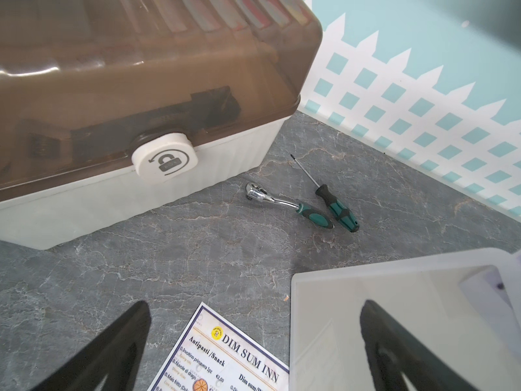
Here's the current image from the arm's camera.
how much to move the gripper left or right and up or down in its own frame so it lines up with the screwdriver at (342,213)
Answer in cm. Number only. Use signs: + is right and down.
(14.4, 10.3)
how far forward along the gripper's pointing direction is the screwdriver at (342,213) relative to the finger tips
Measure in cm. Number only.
23.6
